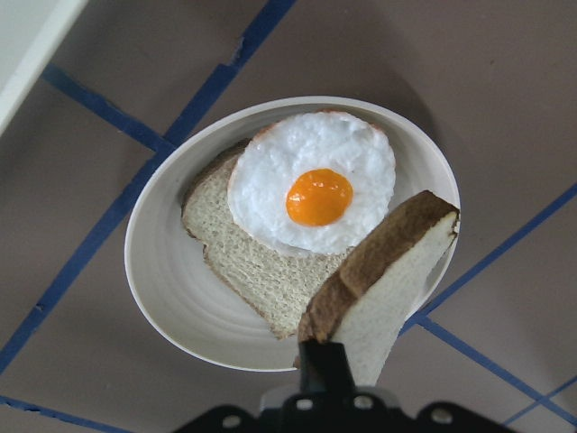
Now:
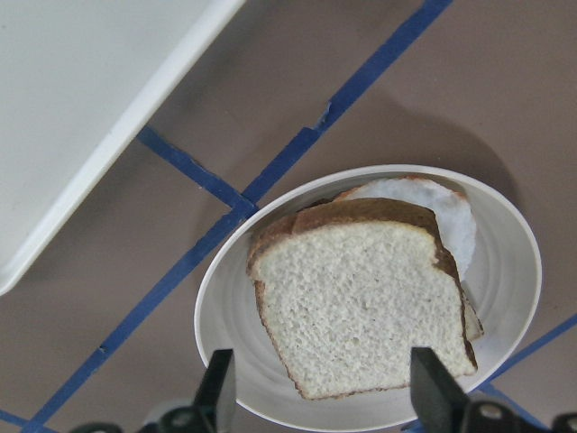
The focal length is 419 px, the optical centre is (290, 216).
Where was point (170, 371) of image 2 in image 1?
[113, 324]
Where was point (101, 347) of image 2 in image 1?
[38, 305]
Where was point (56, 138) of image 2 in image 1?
out of view
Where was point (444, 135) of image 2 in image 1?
[359, 69]
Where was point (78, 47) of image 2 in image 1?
out of view
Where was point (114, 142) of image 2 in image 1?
[21, 85]
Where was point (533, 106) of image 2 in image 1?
[443, 38]
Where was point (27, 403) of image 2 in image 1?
out of view
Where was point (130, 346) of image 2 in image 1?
[68, 302]
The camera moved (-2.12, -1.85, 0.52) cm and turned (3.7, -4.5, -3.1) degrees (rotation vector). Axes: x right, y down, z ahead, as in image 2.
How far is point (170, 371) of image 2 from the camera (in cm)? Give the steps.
Match in image 1: (113, 324)
Lens distortion: small
With the camera's turn undone = (113, 324) rotated by (-3.7, 4.5, 3.1) degrees = (142, 341)
Shift in y = 341 - 371 = -30 px
Pixels from centre = 341 - 216 = 125 px
Depth = (focal length * move down - pixels from centre * move ahead) / shift = (419 * (-1.85) - 125 * 0.52) / (-30) = (-775.15 - 65) / (-30) = -840.15 / (-30) = 28.0 cm
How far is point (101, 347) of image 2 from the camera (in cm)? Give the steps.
Match in image 1: (38, 305)
Lens distortion: small
With the camera's turn undone = (38, 305) rotated by (-3.7, 4.5, 3.1) degrees = (73, 317)
Shift in y = 317 - 347 = -30 px
Pixels from centre = 317 - 216 = 101 px
Depth = (focal length * move down - pixels from centre * move ahead) / shift = (419 * (-1.85) - 101 * 0.52) / (-30) = (-775.15 - 52.52) / (-30) = -827.67 / (-30) = 27.6 cm
